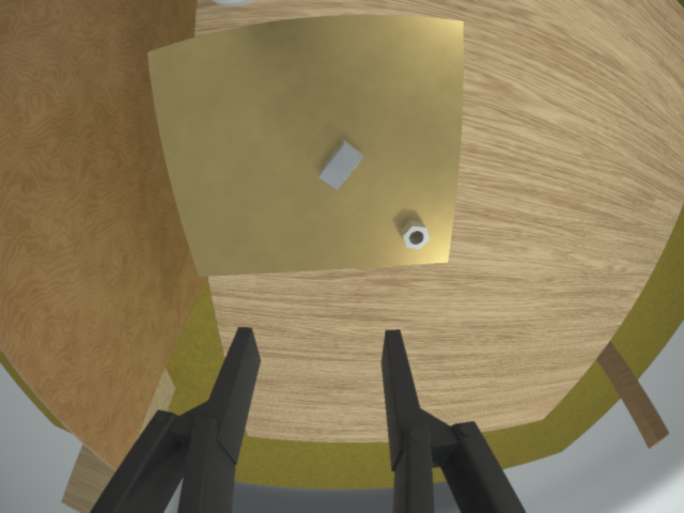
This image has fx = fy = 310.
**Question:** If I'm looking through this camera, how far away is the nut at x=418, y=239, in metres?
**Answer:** Roughly 0.405 metres.

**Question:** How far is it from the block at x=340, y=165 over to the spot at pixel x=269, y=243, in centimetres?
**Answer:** Best guess: 14.8 centimetres.

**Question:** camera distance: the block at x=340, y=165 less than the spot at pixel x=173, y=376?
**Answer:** Yes

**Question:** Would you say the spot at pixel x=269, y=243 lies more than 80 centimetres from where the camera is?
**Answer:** No

